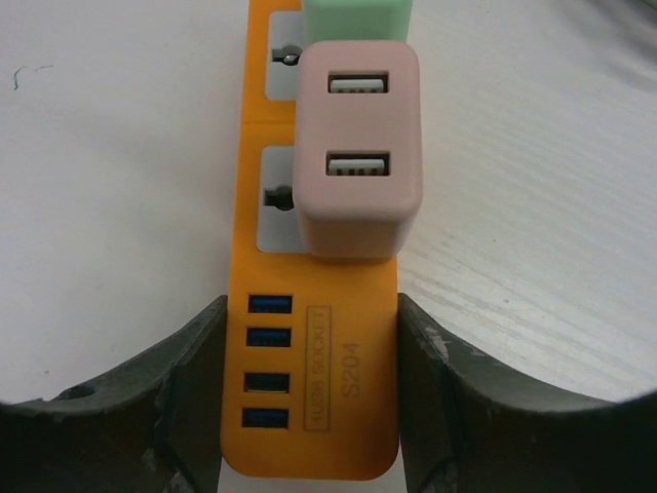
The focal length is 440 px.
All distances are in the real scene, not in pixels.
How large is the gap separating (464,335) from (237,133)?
113 mm

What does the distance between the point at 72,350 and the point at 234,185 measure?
0.083 m

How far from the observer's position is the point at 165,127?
6.83 inches

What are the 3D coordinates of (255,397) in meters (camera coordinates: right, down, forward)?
(-0.020, 0.041, 0.119)

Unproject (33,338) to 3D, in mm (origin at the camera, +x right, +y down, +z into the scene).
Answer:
(-106, 33, 156)

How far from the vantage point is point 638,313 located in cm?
15.4

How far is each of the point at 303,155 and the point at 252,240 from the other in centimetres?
4.8

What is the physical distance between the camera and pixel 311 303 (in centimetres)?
12.4

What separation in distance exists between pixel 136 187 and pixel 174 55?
0.058m

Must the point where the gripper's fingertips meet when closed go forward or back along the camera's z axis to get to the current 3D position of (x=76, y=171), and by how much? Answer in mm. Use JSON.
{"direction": "forward", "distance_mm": 21}

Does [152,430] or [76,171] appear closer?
[152,430]

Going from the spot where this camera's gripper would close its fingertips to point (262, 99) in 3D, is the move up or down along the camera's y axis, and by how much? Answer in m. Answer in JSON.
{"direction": "up", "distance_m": 0.065}

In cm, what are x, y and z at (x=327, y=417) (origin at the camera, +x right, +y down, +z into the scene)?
(0.0, 4.6, 11.8)

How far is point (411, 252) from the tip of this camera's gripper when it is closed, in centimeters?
4.0

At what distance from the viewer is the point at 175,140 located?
0.565ft

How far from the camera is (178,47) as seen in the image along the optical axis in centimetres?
18.2

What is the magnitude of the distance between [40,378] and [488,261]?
0.536 ft

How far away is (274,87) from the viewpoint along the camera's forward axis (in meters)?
0.140

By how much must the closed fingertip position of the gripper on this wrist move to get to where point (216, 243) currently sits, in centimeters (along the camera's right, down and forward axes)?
(-3.6, -2.0, 1.3)

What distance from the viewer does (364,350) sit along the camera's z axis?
0.121 metres

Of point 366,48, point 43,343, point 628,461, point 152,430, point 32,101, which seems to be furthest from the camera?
point 32,101

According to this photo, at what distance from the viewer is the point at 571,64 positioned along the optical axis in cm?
17.6

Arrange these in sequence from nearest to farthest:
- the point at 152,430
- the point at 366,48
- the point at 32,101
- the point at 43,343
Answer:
1. the point at 152,430
2. the point at 366,48
3. the point at 43,343
4. the point at 32,101

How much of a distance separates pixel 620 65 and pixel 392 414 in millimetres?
162

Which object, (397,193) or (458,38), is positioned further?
(458,38)

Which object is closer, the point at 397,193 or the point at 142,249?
the point at 397,193

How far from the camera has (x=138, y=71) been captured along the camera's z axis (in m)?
0.180
